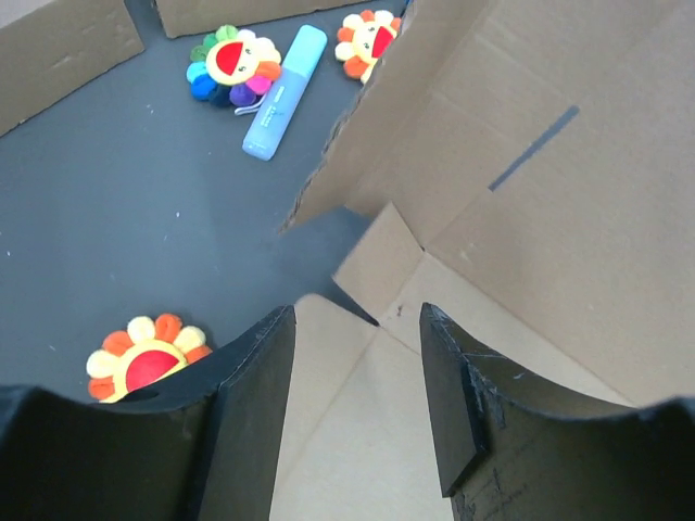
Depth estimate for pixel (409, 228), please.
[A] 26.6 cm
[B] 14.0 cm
A
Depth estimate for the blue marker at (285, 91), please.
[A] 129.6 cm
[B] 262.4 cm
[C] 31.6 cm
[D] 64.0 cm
C
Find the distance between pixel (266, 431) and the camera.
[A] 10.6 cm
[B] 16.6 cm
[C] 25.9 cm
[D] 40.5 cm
A
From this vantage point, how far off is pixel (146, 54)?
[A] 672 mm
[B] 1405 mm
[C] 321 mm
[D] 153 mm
C
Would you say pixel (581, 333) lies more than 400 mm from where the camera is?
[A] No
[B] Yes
A
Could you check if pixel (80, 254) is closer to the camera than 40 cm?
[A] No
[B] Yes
B
